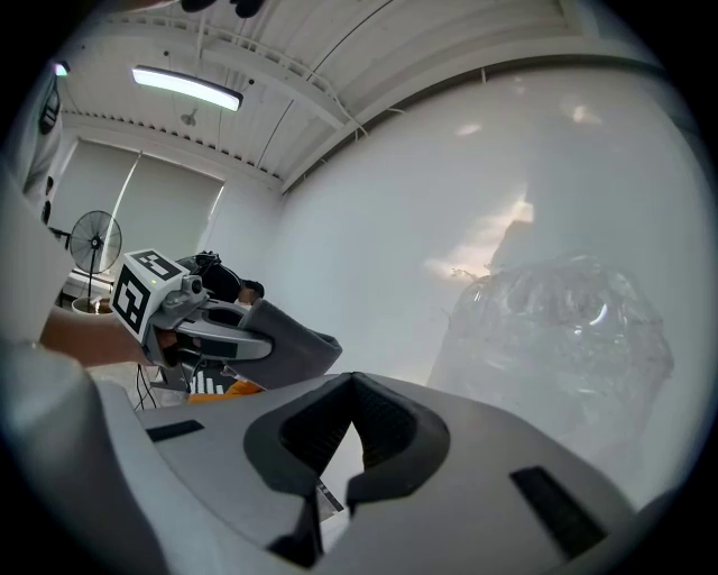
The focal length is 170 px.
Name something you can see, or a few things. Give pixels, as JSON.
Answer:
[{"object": "fan", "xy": [94, 242]}]

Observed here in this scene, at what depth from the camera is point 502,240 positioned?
42.5 cm

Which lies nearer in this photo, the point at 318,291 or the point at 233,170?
the point at 318,291

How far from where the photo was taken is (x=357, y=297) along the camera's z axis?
85.5cm

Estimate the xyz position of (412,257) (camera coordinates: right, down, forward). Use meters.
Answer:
(0.234, -0.131, 0.671)

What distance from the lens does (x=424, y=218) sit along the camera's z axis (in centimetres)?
66.3

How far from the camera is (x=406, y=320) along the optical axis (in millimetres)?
625

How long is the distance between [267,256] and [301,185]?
47.97 inches

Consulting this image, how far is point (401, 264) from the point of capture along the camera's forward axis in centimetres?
70.6

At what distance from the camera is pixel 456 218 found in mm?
557

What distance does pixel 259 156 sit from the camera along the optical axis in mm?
1986

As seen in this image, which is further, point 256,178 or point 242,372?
point 256,178

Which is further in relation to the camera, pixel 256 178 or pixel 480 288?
pixel 256 178

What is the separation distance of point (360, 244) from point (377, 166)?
0.597m

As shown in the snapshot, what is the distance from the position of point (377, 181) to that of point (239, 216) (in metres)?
2.501

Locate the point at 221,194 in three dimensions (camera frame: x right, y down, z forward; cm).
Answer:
(-216.5, -153.3, 210.8)

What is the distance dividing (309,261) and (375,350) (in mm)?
960

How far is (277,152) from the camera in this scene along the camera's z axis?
73.62 inches
